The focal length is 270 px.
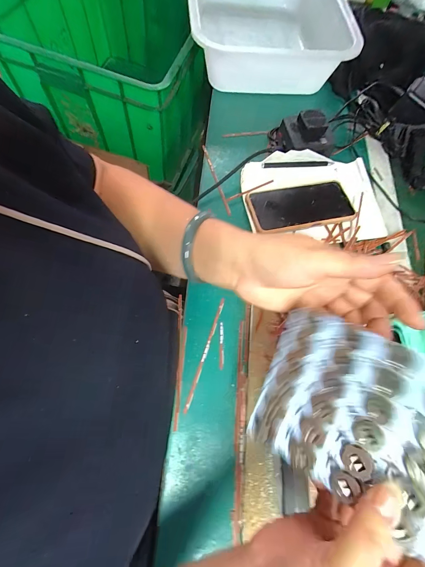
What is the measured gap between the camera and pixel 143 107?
609mm

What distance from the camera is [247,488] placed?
28.3 cm

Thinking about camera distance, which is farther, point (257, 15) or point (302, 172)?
point (257, 15)

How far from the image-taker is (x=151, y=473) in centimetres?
28.6

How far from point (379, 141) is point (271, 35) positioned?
397 millimetres

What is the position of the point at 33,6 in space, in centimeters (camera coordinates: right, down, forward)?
(-51.1, -79.2, 76.5)

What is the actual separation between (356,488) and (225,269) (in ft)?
0.579

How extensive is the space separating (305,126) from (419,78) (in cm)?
27.7

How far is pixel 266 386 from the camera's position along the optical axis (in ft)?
0.706

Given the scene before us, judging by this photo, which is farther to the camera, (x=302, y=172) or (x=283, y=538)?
(x=302, y=172)

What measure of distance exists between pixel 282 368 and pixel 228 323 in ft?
0.485

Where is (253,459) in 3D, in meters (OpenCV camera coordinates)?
(0.044, 0.192, 0.291)

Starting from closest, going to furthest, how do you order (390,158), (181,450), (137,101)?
1. (181,450)
2. (390,158)
3. (137,101)

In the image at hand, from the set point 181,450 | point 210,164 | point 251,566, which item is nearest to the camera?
point 251,566

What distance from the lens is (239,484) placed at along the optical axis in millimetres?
285

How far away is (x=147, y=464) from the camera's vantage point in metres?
0.289

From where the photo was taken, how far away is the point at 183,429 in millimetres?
307

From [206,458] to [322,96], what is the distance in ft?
2.204

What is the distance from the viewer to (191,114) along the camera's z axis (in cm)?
81.3

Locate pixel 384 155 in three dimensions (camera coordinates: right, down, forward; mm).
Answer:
(320, -238, 497)

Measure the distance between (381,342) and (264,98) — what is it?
54.9cm

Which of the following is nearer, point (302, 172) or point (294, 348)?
point (294, 348)

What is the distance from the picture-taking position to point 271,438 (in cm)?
20.2
